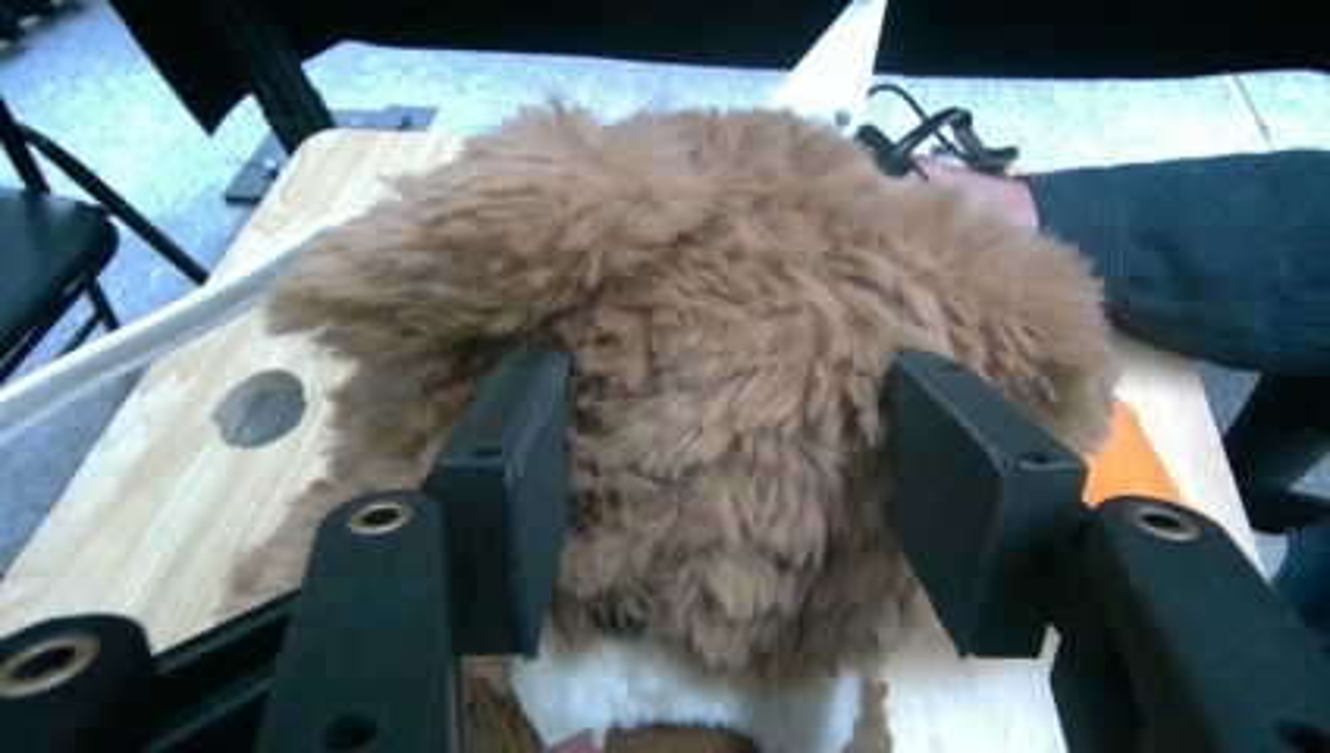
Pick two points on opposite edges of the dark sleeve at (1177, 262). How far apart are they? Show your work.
True size ≈ 9.5 cm
Endpoints: (1177, 161), (1177, 349)
Apparent size = 349 - 161 = 188 px
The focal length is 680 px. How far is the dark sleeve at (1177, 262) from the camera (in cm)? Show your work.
Depth = focal length · true size / apparent size = 680 · 9.5 / 188 = 34.4 cm
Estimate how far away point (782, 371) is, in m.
0.099
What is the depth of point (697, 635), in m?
0.095
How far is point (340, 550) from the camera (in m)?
0.063
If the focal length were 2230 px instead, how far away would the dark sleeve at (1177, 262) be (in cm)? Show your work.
Depth = focal length · true size / apparent size = 2230 · 9.5 / 188 = 112.7 cm
